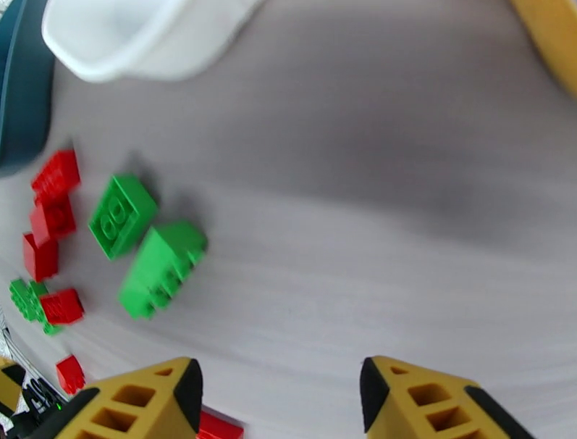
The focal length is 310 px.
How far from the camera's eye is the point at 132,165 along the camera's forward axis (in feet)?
0.60

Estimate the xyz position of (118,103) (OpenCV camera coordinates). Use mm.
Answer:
(-121, -83, 180)

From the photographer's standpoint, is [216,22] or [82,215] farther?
[82,215]

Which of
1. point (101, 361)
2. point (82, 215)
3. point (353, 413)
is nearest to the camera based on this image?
point (353, 413)

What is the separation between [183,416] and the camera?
0.07 m

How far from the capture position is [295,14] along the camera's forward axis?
0.448 ft

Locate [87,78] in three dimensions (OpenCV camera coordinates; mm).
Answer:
(-94, -66, 106)

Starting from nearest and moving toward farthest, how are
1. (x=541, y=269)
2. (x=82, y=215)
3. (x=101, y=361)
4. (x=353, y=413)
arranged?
(x=541, y=269) → (x=353, y=413) → (x=82, y=215) → (x=101, y=361)

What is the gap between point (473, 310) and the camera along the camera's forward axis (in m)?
0.13

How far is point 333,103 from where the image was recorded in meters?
0.14

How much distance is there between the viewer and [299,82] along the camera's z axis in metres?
0.14

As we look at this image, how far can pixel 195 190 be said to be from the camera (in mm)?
170

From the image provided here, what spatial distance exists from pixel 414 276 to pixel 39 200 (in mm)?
290

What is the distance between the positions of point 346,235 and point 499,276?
0.09 meters

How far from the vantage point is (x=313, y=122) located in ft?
0.47

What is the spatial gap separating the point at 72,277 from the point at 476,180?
32.2 centimetres

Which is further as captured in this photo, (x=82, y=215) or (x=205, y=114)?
(x=82, y=215)

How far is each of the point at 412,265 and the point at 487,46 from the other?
0.12 metres

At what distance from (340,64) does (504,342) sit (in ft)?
0.58

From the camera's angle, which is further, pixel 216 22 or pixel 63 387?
pixel 63 387

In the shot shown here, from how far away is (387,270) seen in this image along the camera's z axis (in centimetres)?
14.5

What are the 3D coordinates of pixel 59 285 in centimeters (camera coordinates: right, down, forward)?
(-24.2, 6.8, 24.4)

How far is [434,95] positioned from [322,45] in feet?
0.20
